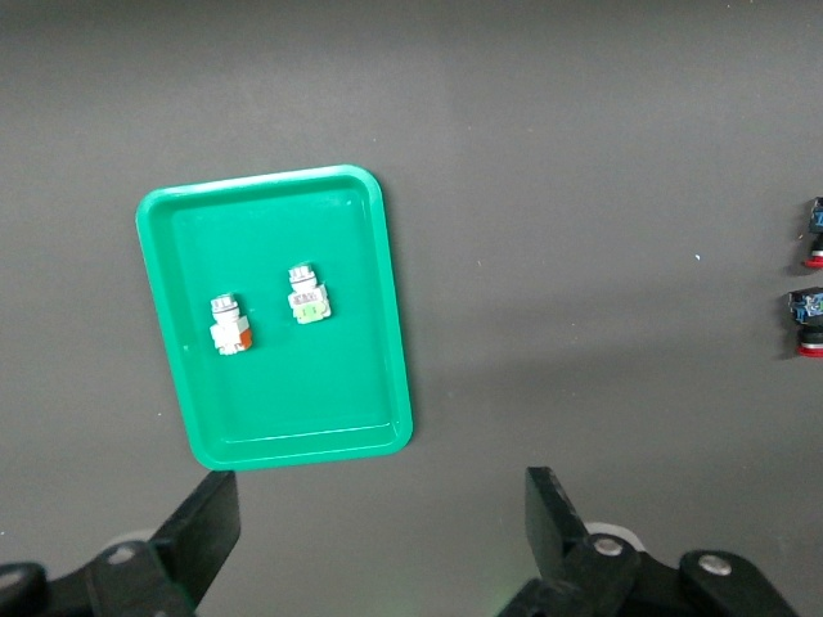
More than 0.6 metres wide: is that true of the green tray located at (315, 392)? No.
